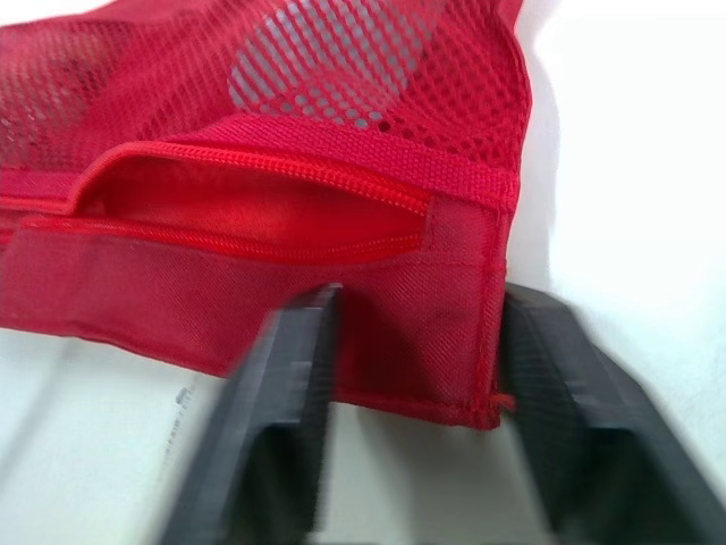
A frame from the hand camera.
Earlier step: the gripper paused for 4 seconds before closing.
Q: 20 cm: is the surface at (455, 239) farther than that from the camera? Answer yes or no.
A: No
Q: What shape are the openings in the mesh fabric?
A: Small and roundish
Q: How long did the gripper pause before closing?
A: 4 seconds
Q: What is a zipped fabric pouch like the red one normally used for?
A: It is used for storing and carrying small items.
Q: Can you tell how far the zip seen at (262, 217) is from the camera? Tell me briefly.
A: Approximately 11 cm.
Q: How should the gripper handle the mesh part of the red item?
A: Gently, without snagging it
